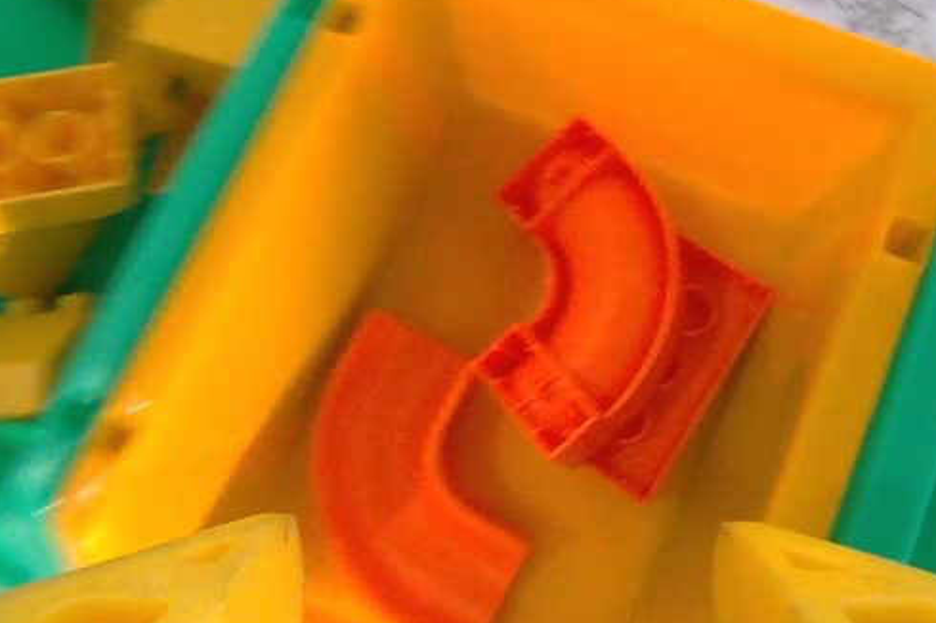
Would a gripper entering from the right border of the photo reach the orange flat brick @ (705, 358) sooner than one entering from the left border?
yes
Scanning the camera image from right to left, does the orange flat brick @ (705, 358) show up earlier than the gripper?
yes
